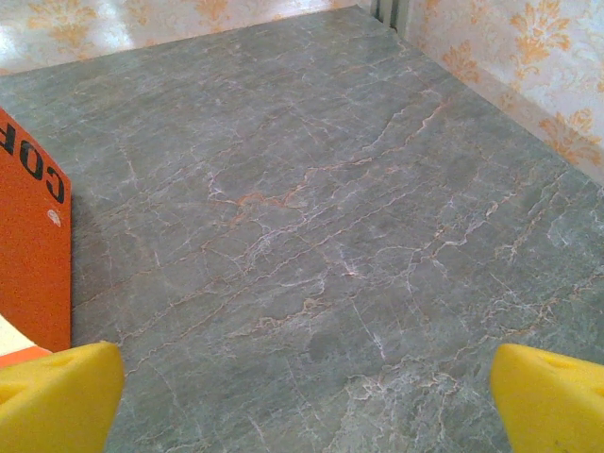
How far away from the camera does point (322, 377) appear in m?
0.158

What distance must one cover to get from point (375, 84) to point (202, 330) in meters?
0.244

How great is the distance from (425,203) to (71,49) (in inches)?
14.85

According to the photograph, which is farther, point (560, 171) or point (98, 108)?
point (98, 108)

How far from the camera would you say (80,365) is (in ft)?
0.256

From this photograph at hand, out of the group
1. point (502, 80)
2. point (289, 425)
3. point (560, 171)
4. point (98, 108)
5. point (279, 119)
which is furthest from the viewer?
point (502, 80)

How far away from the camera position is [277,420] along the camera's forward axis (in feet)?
0.487

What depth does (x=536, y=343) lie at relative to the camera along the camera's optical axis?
164mm

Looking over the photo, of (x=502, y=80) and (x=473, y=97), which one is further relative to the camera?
(x=502, y=80)

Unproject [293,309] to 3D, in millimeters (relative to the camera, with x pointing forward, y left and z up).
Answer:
(180, 6, -42)

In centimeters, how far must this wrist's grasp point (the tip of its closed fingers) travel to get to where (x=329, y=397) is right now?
7.1

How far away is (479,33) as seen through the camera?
13.78 inches

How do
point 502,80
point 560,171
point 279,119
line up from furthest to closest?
point 502,80 → point 279,119 → point 560,171

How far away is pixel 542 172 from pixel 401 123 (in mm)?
99

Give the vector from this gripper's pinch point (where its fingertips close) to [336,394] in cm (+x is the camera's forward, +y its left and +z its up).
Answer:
(6.0, -1.2, -3.7)

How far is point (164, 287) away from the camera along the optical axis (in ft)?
0.627

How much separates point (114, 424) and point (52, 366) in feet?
0.305

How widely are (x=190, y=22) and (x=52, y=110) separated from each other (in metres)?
0.171

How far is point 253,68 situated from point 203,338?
26.0 cm

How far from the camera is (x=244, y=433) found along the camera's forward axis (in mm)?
145

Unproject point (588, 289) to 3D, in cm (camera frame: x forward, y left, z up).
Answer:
(18.0, -13.9, -3.2)

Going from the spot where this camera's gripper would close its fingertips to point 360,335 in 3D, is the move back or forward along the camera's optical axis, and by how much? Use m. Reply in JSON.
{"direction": "forward", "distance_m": 0.077}

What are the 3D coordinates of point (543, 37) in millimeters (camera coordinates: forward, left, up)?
(293, -191, 149)

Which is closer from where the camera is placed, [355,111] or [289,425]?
[289,425]

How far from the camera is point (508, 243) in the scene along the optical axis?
0.656 ft

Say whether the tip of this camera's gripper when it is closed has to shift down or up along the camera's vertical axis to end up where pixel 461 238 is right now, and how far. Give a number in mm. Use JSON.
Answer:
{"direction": "up", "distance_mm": 27}

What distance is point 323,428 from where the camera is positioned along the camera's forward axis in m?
0.146
